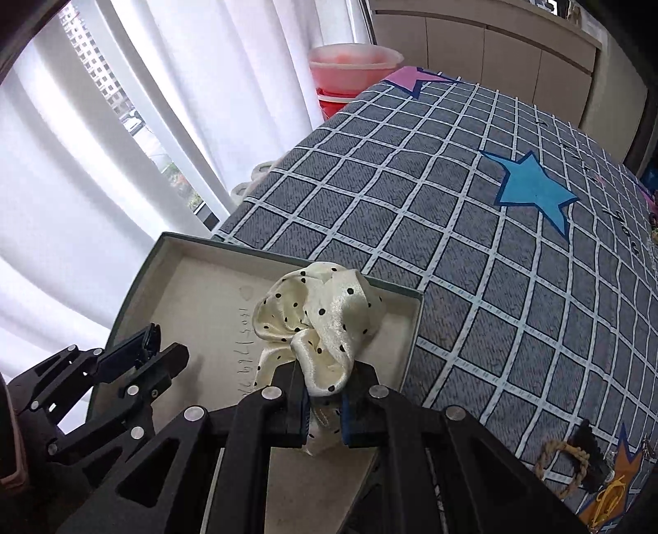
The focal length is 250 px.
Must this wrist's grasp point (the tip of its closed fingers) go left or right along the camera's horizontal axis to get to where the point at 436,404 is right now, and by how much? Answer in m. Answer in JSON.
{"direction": "right", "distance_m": 0.066}

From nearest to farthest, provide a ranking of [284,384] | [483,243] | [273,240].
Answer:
[284,384], [483,243], [273,240]

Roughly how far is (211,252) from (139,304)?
0.08 meters

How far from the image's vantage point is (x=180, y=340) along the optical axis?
17.2cm

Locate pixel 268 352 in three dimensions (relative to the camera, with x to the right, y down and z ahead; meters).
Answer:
(-0.024, 0.033, 0.111)

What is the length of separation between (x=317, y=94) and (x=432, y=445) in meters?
1.05

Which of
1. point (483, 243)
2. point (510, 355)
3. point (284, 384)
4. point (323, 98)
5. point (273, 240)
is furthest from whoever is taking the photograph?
point (323, 98)

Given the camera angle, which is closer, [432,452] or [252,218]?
[432,452]

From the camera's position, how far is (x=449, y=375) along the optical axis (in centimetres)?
13.2

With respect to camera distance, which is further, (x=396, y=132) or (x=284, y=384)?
(x=396, y=132)

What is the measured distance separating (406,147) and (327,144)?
0.09 m

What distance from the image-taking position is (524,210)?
0.550ft

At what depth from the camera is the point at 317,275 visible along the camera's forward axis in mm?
111

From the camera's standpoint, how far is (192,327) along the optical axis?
0.17 meters

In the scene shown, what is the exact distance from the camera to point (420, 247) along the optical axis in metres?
0.17

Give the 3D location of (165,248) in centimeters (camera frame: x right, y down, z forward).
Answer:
(-13.5, -2.7, 18.6)

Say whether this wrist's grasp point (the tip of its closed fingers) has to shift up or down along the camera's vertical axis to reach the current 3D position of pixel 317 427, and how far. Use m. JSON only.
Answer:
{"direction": "down", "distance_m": 0.027}

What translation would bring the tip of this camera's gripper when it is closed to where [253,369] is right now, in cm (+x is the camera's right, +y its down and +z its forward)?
(-4.5, 2.1, 2.2)

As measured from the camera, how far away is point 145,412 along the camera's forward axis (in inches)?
3.51

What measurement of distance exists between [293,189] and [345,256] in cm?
9.0

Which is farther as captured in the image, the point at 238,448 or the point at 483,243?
the point at 483,243

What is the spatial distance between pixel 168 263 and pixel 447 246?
0.23 m

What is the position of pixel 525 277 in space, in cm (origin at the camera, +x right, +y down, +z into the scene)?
(15.2, -0.3, 14.4)

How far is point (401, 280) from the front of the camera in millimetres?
165

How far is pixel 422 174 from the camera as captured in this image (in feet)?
0.67

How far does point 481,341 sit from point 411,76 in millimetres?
453

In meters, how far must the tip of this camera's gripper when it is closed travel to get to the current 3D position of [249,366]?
0.06
